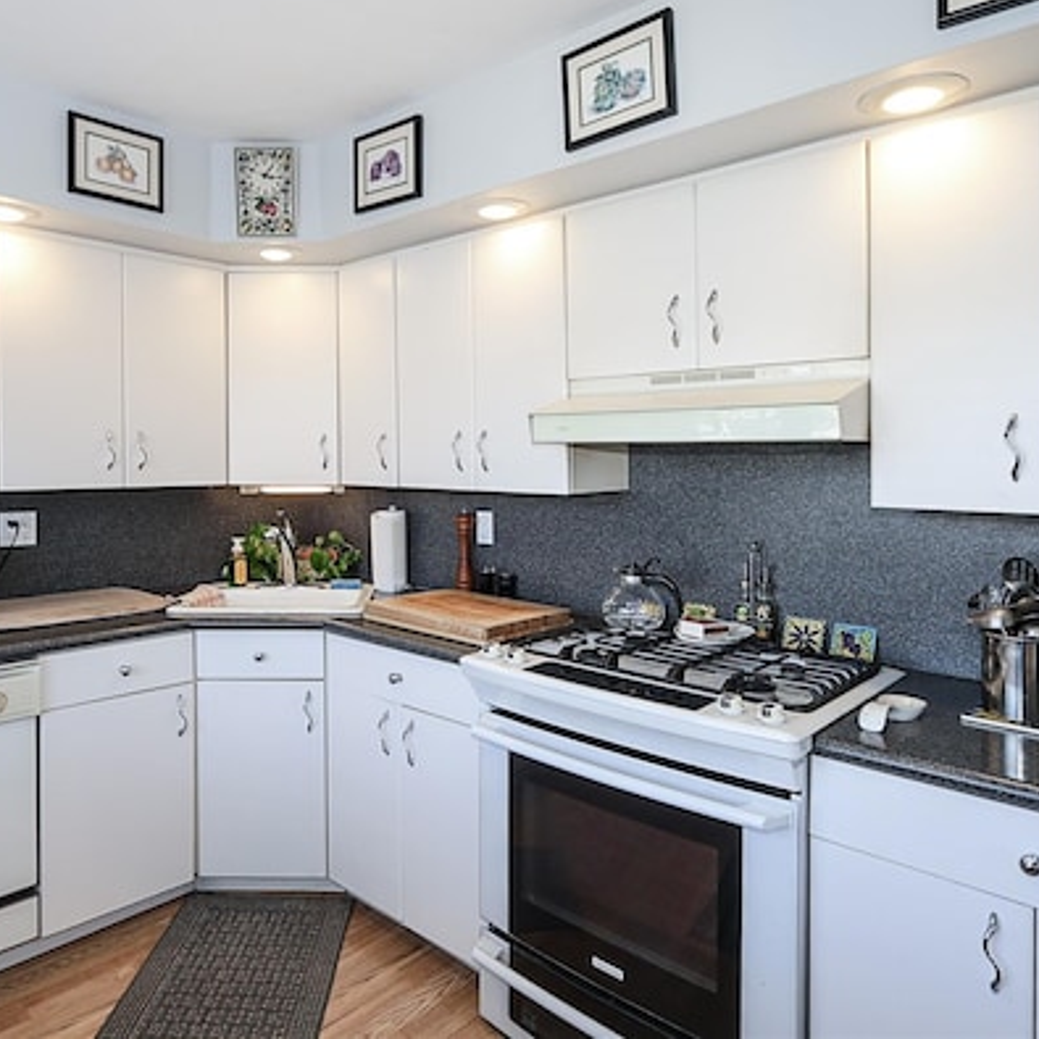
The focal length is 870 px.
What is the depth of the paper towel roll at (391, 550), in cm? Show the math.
Edge pixels: (388, 507), (389, 594)
True size ≈ 31.8 cm
Size in the image = √((389 - 388)² + (594 - 507)²) = 87 px
Distance = focal length × true size / size in the image = 870 × 31.8 / 87 = 318.0 cm
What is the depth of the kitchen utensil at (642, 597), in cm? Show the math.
Edge pixels: (602, 602), (684, 602)
True size ≈ 22.6 cm
Size in the image = 684 - 602 = 82 px
Distance = focal length × true size / size in the image = 870 × 22.6 / 82 = 239.8 cm
